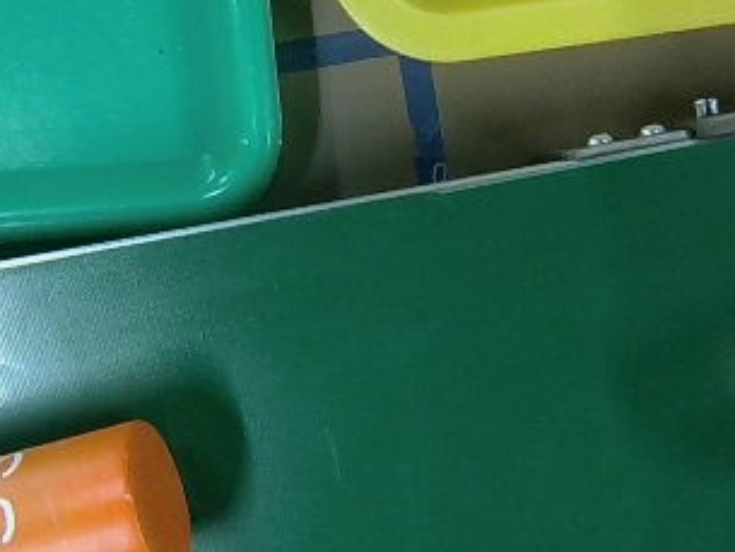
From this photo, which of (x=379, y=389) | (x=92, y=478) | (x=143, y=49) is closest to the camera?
(x=92, y=478)

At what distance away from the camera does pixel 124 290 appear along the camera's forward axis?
310 millimetres

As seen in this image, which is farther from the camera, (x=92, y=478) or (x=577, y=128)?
(x=577, y=128)

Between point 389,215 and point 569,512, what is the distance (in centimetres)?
9.8

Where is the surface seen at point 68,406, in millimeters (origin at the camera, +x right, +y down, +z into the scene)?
(-83, 36, 315)

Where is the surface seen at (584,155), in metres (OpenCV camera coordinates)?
(0.059, -0.033, 0.304)

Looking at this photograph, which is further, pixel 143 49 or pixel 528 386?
pixel 143 49

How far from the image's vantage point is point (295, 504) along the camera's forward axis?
316 mm

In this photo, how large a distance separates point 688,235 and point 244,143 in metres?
0.14

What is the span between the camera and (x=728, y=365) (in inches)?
12.14

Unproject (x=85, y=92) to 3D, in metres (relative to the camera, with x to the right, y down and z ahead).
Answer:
(-0.091, -0.059, 0.370)

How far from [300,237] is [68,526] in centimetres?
9.6

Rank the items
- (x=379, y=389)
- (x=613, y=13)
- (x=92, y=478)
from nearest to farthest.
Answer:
1. (x=92, y=478)
2. (x=379, y=389)
3. (x=613, y=13)

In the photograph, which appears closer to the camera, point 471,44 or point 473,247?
point 473,247

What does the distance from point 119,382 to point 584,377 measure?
0.13 metres

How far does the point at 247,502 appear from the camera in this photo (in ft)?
1.04

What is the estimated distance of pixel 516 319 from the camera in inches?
12.11

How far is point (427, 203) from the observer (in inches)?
11.98

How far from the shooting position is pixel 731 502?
12.31 inches

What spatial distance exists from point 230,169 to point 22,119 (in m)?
0.07

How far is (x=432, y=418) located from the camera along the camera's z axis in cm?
31.2

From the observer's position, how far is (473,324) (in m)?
0.31

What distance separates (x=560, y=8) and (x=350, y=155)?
3.28 inches
